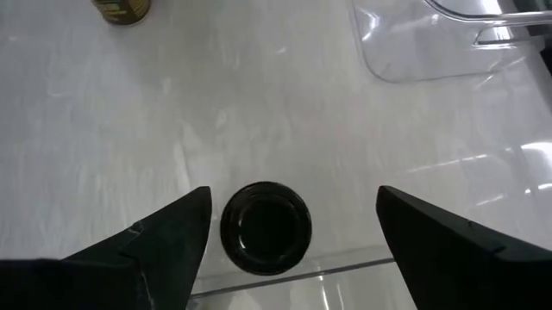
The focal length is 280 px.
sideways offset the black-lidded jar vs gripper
1.5 cm left
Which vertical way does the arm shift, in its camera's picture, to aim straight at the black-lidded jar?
down
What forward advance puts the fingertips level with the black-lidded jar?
about 2.0 cm
